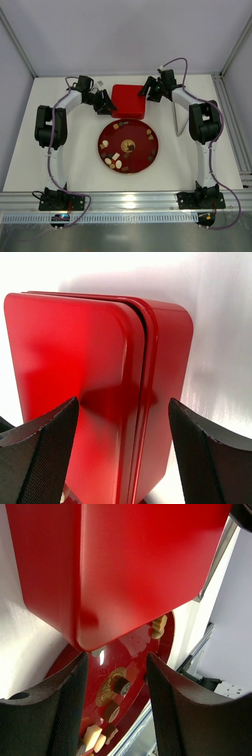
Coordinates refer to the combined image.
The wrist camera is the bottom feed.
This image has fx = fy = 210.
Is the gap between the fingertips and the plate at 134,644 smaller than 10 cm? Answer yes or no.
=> No
